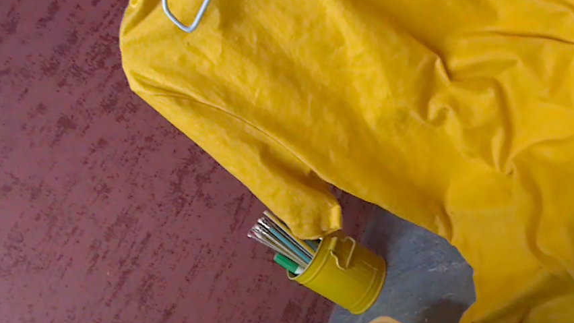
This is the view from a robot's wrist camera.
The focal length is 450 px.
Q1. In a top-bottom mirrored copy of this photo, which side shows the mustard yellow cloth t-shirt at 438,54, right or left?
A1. right

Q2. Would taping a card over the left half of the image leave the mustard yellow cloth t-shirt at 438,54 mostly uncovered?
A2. yes

